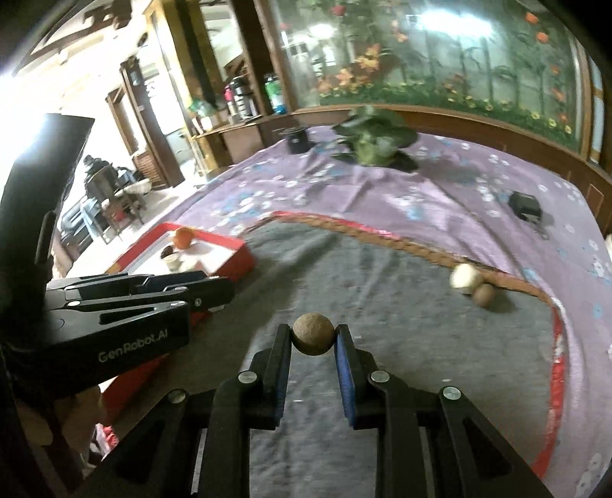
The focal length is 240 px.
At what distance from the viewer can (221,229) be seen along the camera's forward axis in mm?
352

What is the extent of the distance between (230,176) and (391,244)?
0.438 m

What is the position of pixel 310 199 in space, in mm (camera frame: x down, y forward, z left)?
(-113, 351, -3)

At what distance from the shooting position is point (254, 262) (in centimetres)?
26.2

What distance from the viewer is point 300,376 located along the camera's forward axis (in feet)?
0.551

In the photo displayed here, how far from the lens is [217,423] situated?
0.177 feet

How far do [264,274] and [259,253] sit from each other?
39 millimetres

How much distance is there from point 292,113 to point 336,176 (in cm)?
123.7

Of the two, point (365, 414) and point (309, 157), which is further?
point (309, 157)

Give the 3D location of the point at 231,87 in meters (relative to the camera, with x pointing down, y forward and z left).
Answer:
(-1.506, 1.404, 0.625)

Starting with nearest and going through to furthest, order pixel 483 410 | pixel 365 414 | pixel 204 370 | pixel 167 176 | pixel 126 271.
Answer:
pixel 365 414, pixel 483 410, pixel 204 370, pixel 126 271, pixel 167 176

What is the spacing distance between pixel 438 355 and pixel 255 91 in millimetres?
1795

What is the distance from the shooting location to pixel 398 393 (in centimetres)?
6.7

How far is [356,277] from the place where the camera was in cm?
22.2

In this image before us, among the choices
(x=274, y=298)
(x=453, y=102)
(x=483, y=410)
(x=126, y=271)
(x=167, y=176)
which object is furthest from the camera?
(x=167, y=176)

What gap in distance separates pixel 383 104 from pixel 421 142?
80.5 cm

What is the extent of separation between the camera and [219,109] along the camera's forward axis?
1.616 m

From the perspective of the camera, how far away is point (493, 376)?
0.410 ft

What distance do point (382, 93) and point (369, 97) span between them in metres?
0.079

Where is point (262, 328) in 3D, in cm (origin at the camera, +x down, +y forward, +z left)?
(4.9, 20.4, 4.1)

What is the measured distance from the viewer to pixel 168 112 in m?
2.819

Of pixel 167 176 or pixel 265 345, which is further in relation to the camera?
pixel 167 176

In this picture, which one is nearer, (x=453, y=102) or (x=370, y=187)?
(x=370, y=187)
